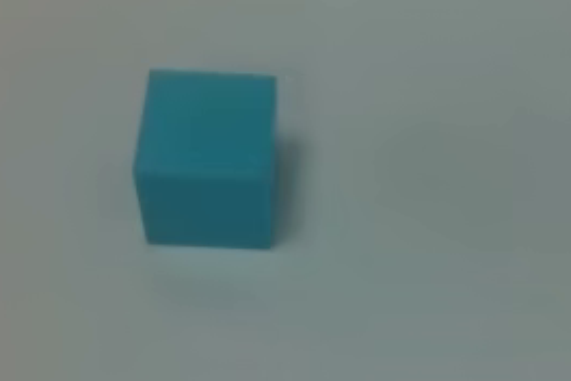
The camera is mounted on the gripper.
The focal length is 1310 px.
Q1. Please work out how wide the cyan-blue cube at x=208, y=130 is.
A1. Around 42mm across.

